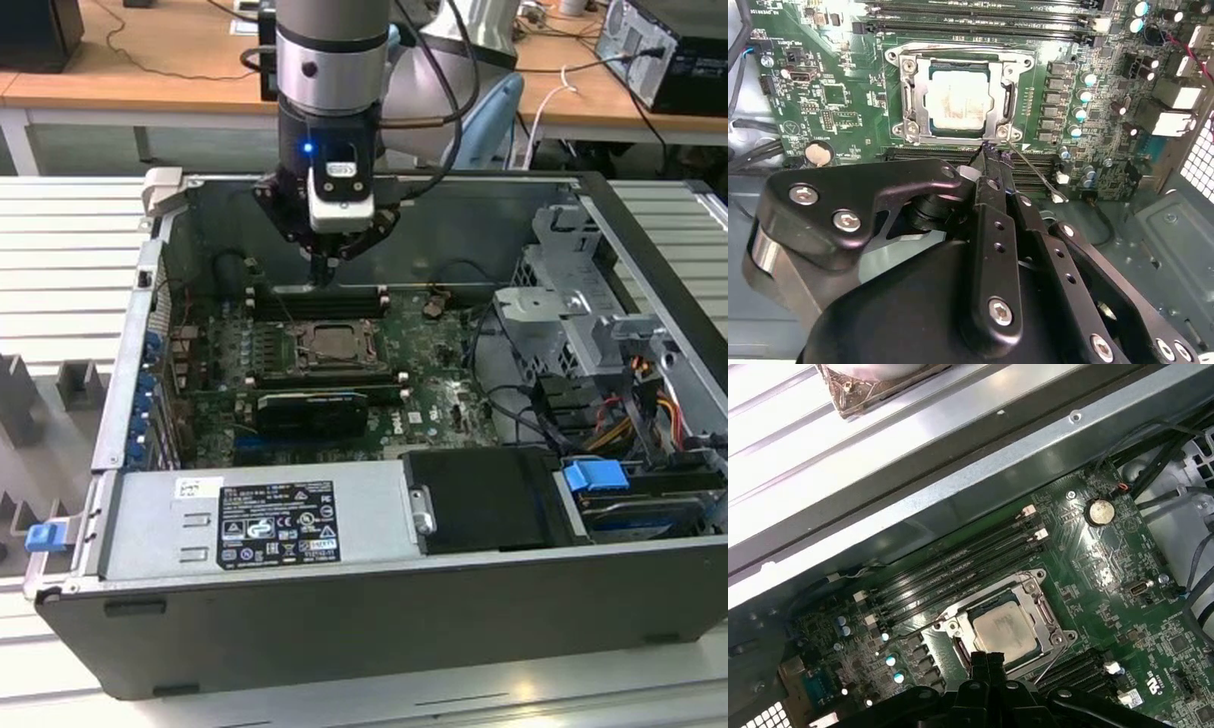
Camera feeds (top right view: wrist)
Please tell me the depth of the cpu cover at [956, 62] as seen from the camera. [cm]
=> 20.5 centimetres
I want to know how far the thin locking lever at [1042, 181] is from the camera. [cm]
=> 26.1 centimetres
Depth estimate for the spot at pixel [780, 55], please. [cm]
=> 20.6 centimetres
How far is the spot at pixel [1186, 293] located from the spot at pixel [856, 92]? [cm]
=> 25.2 centimetres
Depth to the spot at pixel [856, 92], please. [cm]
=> 22.1 centimetres
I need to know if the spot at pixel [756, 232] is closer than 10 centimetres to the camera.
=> yes
